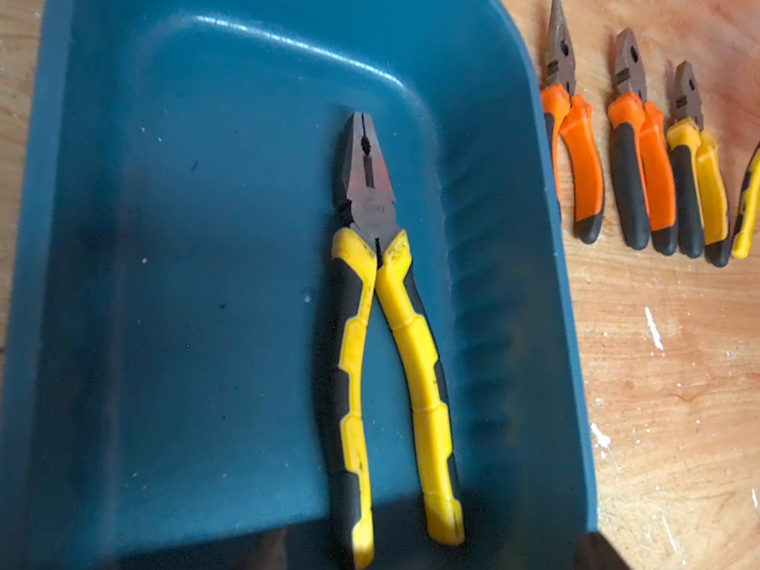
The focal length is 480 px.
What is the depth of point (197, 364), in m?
0.17
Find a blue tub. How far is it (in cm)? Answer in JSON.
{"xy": [251, 11], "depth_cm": 19.9}
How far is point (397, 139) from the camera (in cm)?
23.6
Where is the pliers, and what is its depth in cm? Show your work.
Position in the image: (566, 106)
Edge pixels: (551, 9), (588, 243)
Span in pixels = √((588 − 551)² + (243 − 9)²) = 237 px
Actual span ≈ 15.2 cm
Depth = focal length × actual span ÷ span in pixels = 480 × 15.2 ÷ 237 = 30.8 cm
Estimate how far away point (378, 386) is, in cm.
20.3
